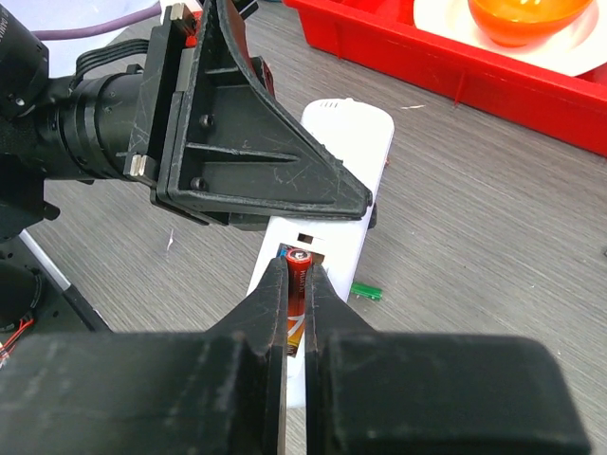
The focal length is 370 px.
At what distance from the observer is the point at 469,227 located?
33.3 centimetres

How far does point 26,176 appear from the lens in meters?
0.213

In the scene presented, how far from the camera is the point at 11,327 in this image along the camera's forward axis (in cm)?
35.0

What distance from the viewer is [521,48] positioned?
1.190 feet

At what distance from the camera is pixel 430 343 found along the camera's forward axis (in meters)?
0.034

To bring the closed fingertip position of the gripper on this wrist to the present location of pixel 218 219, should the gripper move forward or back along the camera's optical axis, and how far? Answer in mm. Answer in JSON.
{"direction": "forward", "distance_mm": 42}

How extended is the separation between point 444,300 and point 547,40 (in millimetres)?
271

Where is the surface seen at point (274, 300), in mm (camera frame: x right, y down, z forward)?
(-8, 20, 103)

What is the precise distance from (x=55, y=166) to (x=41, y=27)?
443 millimetres

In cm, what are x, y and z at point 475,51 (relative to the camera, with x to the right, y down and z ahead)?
(14.6, -15.0, 31.4)

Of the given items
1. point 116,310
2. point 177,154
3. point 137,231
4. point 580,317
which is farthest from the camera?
point 137,231

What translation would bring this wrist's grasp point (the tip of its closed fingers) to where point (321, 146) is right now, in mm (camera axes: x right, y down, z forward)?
(10, -52, 8)

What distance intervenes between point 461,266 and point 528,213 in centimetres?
8.0

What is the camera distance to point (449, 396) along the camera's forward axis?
0.031 meters

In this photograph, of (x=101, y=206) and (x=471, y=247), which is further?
(x=101, y=206)

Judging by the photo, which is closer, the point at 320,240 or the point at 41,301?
the point at 320,240

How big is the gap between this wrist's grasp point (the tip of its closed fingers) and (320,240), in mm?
19

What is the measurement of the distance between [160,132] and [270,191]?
5.6 centimetres

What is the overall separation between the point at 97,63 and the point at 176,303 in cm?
23.4

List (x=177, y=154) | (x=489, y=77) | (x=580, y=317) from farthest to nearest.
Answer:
1. (x=489, y=77)
2. (x=580, y=317)
3. (x=177, y=154)

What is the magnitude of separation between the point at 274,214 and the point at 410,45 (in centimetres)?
26.7

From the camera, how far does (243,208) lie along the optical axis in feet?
0.512

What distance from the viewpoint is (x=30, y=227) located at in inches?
16.49

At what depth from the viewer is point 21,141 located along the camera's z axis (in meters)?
0.185

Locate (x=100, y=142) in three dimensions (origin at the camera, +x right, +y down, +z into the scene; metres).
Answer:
(-0.103, -0.042, 0.184)

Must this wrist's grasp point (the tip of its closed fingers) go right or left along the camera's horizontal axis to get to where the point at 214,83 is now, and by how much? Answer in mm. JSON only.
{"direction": "left", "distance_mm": 39}

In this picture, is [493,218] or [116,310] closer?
[493,218]
